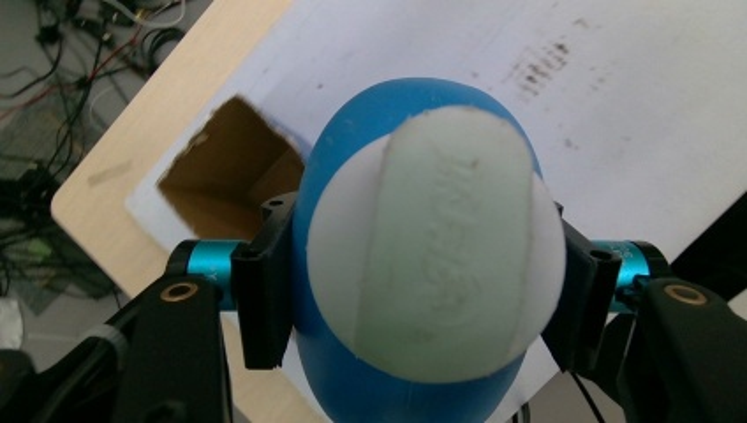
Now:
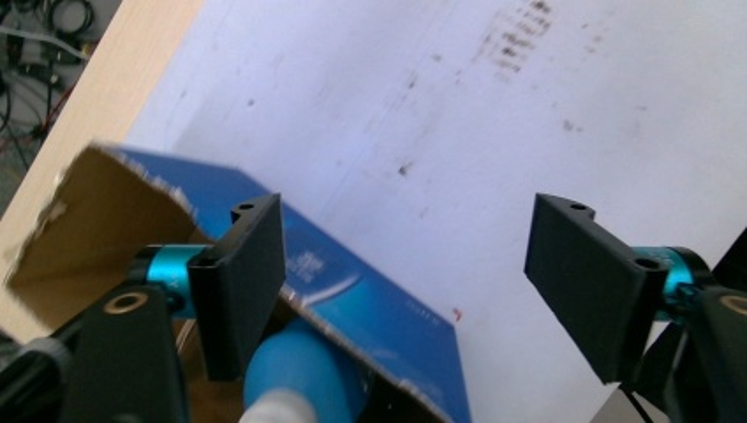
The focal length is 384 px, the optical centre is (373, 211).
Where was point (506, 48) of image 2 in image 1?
[529, 76]
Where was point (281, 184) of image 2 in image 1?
hidden
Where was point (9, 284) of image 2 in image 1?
[159, 186]
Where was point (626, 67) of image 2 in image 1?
[619, 106]
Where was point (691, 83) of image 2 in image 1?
[666, 126]
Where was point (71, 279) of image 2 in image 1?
[187, 193]
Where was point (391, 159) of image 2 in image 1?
hidden
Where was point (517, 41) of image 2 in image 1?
[539, 72]
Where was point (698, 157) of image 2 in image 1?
[663, 183]
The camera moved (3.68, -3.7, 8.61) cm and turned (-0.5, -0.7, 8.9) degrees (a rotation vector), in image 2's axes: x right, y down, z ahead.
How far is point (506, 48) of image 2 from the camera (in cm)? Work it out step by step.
Same point in image 1: (529, 76)
Lens distortion: small
Corrected for the turn = (529, 76) rotated by (0.5, 0.7, -8.9) degrees = (512, 48)
Disparity in x = 512 - 506 = 6 px, too small to triangulate
Depth by eye ~ 32.8 cm
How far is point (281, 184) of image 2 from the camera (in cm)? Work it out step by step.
Same point in image 1: hidden, so can't triangulate
Depth by eye ~ 35.9 cm
